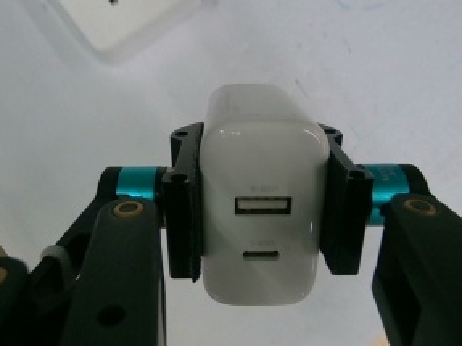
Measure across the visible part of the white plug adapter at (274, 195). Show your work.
Real size ~ 3.1 cm
Edge pixels: (203, 195), (322, 195)
Size in the image = 322 - 203 = 119 px
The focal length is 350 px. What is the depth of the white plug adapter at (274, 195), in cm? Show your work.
Depth = focal length * real size / size in the image = 350 * 3.1 / 119 = 9.1 cm
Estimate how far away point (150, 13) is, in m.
0.226
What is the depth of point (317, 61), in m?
0.263
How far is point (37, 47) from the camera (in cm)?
24.8
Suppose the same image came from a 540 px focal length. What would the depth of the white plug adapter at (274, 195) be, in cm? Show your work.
Depth = focal length * real size / size in the image = 540 * 3.1 / 119 = 14.1 cm
